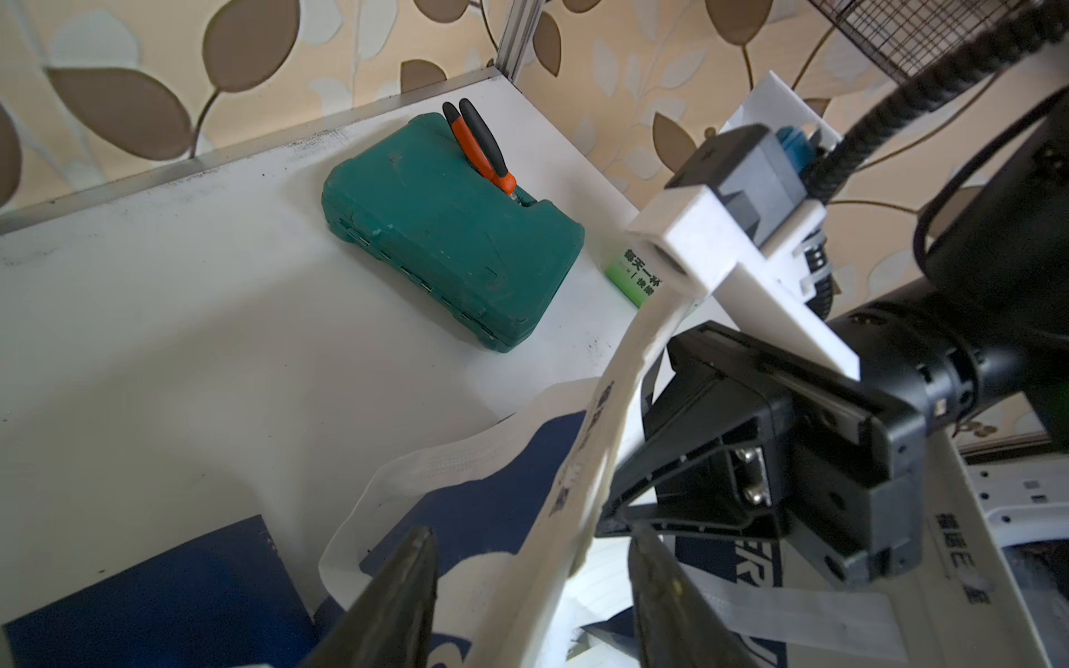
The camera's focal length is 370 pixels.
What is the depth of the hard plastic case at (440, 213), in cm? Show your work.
Real size ≈ 23.4 cm
Opposite edges: (361, 155), (553, 296)
Size in the image = sqrt((553 - 361)^2 + (296 - 155)^2) = 238 px
Depth = focal length * real size / size in the image = 370 * 23.4 / 238 = 36.4 cm
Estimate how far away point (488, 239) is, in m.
0.39
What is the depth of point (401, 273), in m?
0.37
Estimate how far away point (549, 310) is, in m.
0.46
